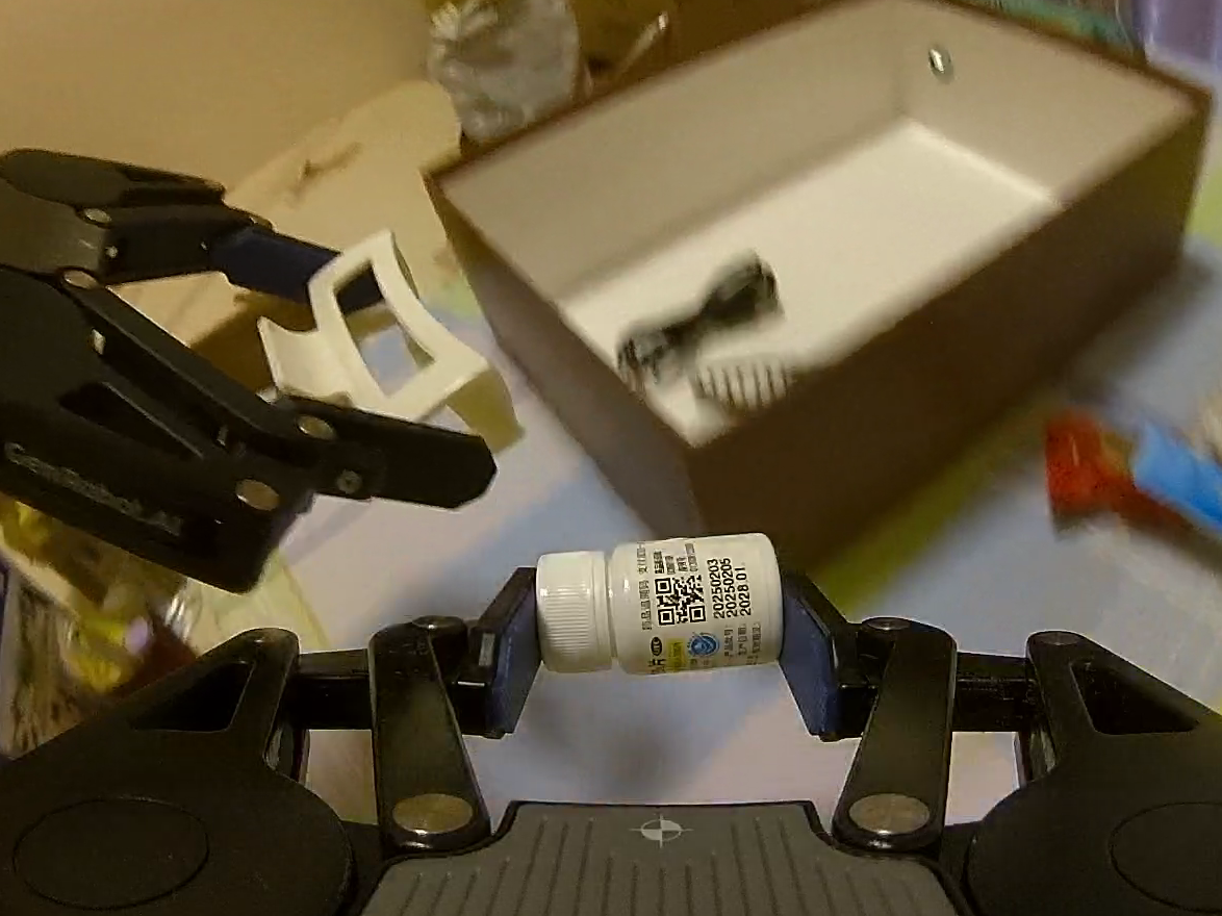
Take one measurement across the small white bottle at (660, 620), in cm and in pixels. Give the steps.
Actual span ≈ 2.2 cm
Edges: (652, 542), (666, 672)
Span in pixels = √((666 − 652)² + (672 − 542)²) = 131 px
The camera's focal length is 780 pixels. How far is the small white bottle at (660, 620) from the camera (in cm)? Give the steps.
Distance = focal length × actual span / span in pixels = 780 × 2.2 / 131 = 13.1 cm
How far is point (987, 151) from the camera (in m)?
0.470
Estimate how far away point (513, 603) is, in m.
0.117
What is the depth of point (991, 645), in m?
0.262
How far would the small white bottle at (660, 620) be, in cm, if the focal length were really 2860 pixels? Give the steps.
Distance = focal length × actual span / span in pixels = 2860 × 2.2 / 131 = 48.0 cm
